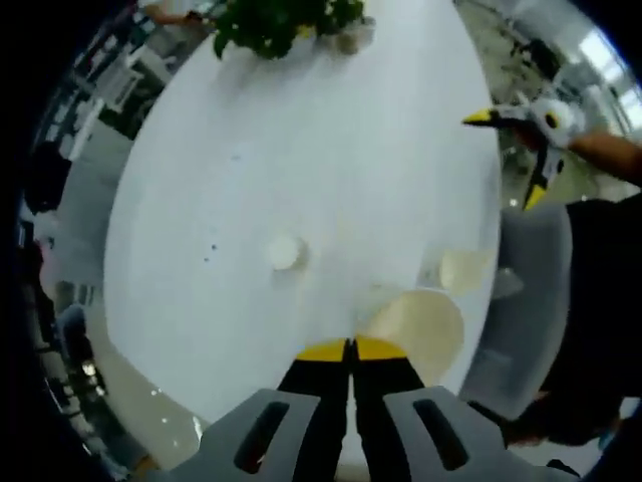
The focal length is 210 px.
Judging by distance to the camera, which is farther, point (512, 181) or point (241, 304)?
point (512, 181)

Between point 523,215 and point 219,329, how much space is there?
27.75 inches

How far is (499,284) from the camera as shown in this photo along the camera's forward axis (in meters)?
0.38

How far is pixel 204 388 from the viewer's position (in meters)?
0.37

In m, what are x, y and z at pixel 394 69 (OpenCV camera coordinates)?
(0.138, -0.468, 0.407)

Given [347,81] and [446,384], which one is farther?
[347,81]

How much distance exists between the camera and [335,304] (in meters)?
0.38

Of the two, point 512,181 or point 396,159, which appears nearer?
point 396,159

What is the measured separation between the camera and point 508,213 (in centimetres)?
37.2

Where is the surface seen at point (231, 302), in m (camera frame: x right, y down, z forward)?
(-0.226, 0.113, 0.382)

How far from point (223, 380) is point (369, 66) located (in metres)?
0.86

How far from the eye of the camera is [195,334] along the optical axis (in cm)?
38.0

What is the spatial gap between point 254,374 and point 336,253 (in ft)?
1.03

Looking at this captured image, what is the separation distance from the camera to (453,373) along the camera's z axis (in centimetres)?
35.6

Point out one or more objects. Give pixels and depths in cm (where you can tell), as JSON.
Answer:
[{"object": "potted green plant", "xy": [281, 23]}, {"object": "grey chair", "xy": [522, 300], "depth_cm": 32.4}, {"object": "white paper cup", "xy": [416, 328]}]

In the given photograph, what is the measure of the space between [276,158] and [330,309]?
0.32m

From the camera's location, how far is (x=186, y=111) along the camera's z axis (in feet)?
1.40

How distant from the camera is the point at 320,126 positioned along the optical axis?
400 mm
